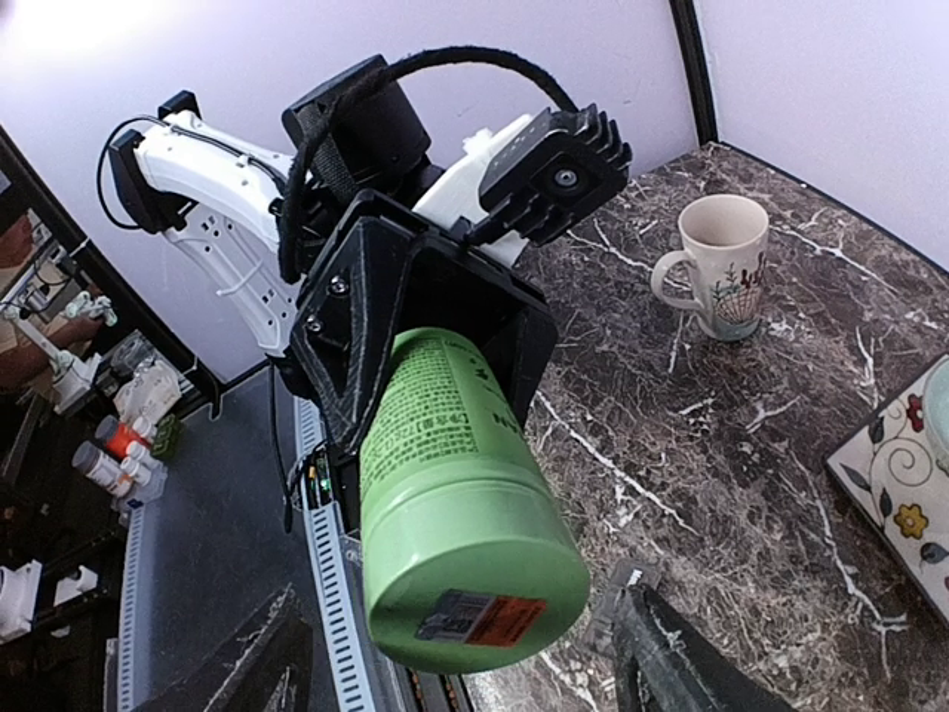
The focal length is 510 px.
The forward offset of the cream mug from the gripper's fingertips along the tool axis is 36.5 cm.
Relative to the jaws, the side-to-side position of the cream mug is 24.9 cm to the right.
